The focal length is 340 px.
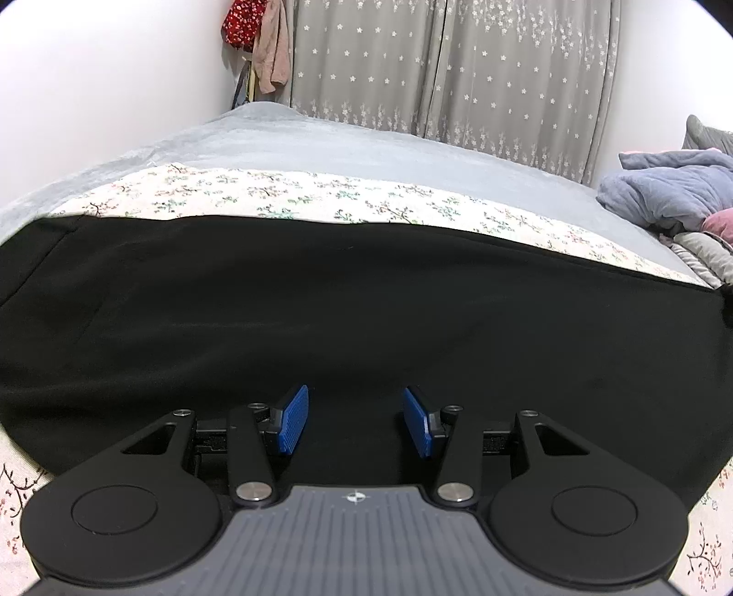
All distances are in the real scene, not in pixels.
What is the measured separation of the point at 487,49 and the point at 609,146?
3.258 ft

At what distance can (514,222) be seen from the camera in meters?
0.395

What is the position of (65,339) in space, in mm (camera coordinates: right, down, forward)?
(-160, 15, 135)

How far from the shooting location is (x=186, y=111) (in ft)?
4.528

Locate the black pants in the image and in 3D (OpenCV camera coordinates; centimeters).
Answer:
(320,293), at (-2.2, -1.1, 19.3)

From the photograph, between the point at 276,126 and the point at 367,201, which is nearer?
the point at 367,201

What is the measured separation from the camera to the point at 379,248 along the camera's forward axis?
22.0 centimetres

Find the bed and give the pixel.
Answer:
(366, 151)

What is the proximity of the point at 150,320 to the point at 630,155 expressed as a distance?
1.490 meters

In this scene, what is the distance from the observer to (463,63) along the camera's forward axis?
1.524 metres

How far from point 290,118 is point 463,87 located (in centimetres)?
127.0

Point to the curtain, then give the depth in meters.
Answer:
[458, 68], 1.552 meters

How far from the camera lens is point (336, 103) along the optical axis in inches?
69.19

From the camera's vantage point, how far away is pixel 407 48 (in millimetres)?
1516

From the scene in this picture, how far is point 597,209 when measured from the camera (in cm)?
67.1

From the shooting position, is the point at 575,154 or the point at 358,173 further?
the point at 575,154

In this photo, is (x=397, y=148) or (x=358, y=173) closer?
(x=358, y=173)

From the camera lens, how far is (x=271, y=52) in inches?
59.21

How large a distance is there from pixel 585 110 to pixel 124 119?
252.3 centimetres

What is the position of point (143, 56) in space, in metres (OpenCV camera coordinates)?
(-0.912, -1.083, 0.910)
